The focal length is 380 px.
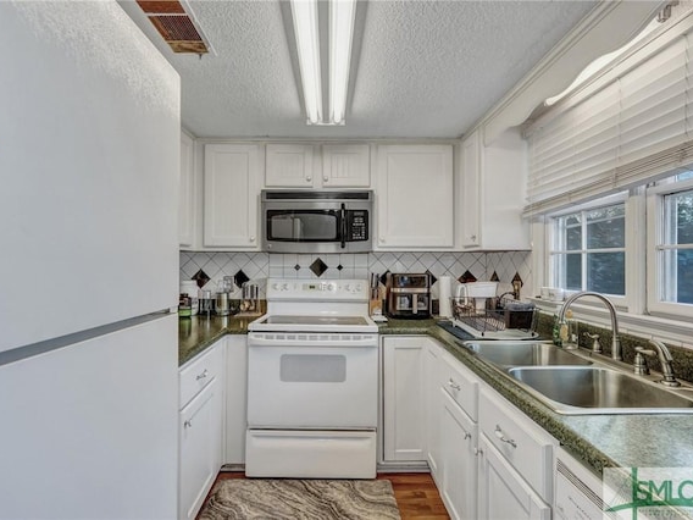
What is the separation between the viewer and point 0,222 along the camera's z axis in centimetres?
45

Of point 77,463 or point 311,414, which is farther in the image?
point 311,414

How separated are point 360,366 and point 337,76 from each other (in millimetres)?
1556

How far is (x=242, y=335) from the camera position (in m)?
2.26

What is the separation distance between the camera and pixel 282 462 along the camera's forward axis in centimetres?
219

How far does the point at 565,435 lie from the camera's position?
92cm

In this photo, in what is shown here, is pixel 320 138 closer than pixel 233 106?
No

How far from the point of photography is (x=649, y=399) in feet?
4.06

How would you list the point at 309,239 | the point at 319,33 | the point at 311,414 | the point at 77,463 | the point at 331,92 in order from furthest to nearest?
the point at 309,239, the point at 311,414, the point at 331,92, the point at 319,33, the point at 77,463

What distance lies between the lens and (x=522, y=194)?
244 cm

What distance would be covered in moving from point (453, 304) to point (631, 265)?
955 millimetres

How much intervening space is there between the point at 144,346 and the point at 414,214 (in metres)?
2.20

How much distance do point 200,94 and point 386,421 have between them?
2144 millimetres

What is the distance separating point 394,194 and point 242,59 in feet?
4.57

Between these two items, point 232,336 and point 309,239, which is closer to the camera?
point 232,336

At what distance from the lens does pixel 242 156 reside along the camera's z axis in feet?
8.85

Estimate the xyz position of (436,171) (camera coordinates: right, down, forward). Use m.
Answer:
(0.64, -0.63, 2.72)

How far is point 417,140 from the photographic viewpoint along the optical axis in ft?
8.88

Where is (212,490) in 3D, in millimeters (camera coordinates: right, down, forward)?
(-750, 1288, 2096)

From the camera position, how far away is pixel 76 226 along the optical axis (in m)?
0.57

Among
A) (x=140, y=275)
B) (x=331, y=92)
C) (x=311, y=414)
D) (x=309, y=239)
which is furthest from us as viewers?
(x=309, y=239)

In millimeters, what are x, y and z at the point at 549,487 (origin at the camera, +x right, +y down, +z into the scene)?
(528, 592, 995)

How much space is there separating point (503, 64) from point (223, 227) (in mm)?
1983
